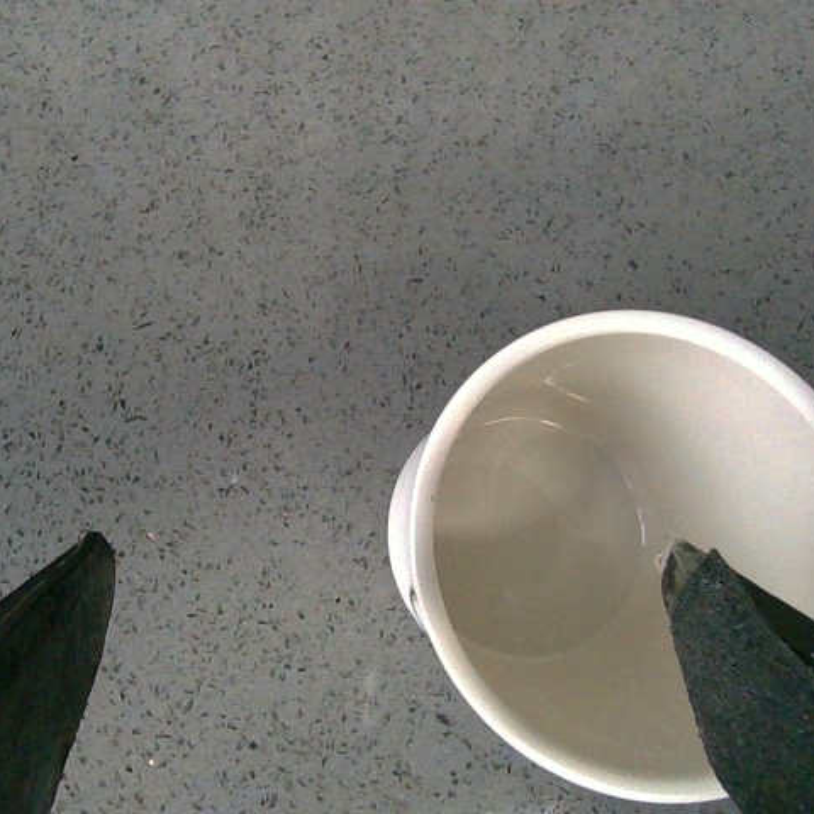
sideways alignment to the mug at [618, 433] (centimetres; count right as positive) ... +8
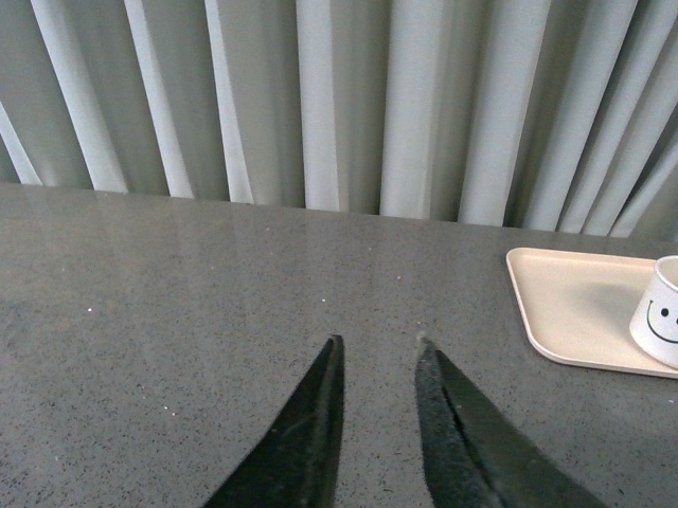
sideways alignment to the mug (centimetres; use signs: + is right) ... +30
